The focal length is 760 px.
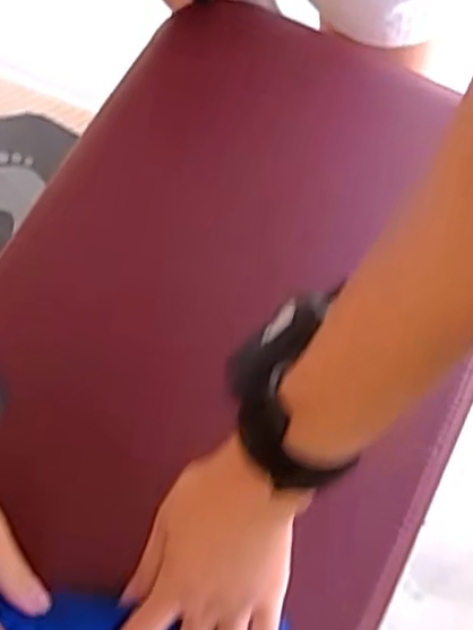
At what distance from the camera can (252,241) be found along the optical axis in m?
0.497

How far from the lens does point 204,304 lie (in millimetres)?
485

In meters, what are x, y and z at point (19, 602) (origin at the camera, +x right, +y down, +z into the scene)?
(-0.122, 0.161, 0.431)

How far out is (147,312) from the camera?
48.3 centimetres

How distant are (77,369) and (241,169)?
0.567ft

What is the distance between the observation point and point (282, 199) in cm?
50.5

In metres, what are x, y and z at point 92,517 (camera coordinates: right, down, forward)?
(-0.089, 0.124, 0.470)

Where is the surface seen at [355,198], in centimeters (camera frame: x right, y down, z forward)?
(7.7, -7.6, 49.5)

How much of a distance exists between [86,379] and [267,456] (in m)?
0.171

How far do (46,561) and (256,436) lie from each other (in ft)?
0.632

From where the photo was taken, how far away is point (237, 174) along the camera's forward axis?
0.513m

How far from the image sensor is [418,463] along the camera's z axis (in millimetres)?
481

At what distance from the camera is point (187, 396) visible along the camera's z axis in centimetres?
47.6

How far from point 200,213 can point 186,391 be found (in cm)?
11.9

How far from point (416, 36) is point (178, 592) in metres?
0.438

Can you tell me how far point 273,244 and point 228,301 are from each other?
0.048 meters

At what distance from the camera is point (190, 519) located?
0.390 meters

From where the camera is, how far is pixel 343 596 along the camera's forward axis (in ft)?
1.469
